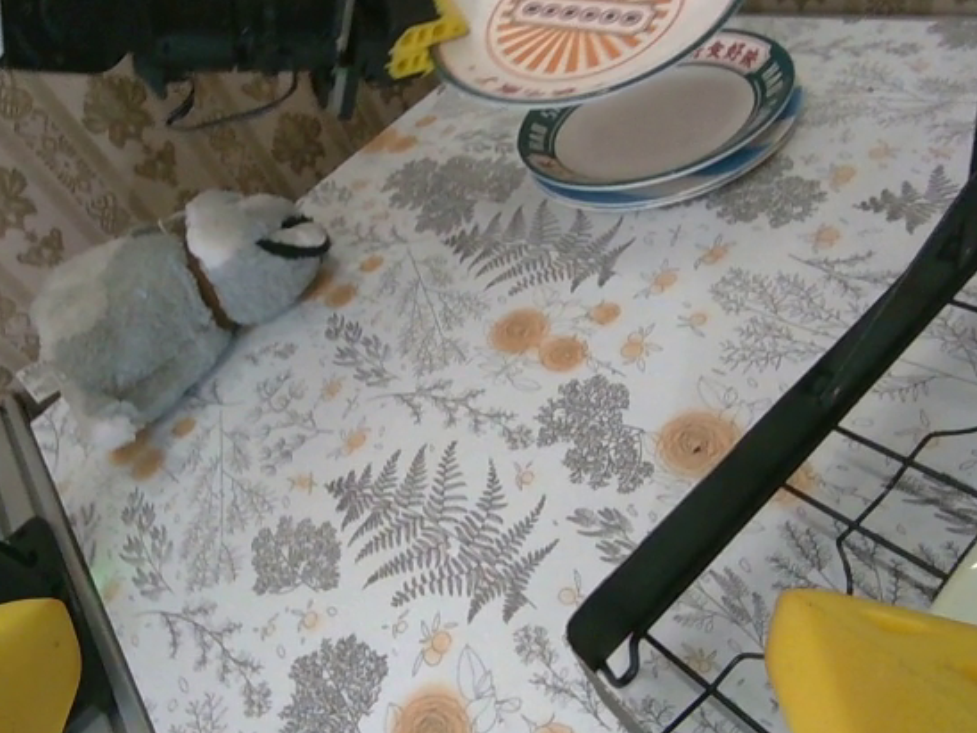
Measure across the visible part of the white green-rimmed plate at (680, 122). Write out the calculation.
Real span: about 19.0 cm
Edge pixels: (535, 174), (792, 66)
Apparent span = sqrt((792 - 535)^2 + (174 - 66)^2) = 279 px
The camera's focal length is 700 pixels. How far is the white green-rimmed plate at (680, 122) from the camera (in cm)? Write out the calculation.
Distance = focal length * real span / apparent span = 700 * 19.0 / 279 = 47.7 cm
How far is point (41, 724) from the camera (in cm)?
8.7
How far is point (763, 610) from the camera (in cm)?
29.5
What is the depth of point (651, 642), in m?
0.285
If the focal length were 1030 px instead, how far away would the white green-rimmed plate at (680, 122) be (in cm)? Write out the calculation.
Distance = focal length * real span / apparent span = 1030 * 19.0 / 279 = 70.1 cm
